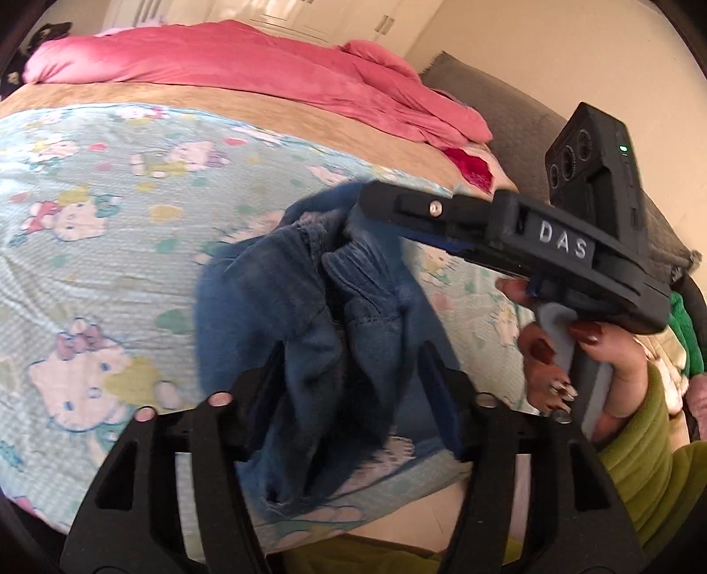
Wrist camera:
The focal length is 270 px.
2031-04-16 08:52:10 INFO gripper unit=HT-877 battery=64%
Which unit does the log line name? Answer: HT-877
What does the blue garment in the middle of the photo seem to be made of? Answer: It seems to be made of denim.
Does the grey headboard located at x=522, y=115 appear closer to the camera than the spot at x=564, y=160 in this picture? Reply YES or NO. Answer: NO
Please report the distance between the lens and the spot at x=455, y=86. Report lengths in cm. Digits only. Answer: 139.9
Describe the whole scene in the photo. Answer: A blue garment lies bunched up on a light blue sheet printed with cartoon characters, with black gripper jaws in front of it. On the right, a hand with dark red nails and a green sleeve holds another black gripper device. A pink cover, a grey headboard and pale cabinets are in the background.
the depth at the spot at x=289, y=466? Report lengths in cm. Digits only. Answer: 10.6
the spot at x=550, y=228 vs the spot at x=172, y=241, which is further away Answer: spot at x=172, y=241
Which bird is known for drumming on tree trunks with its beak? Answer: The woodpecker
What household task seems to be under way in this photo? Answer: Folding clothes
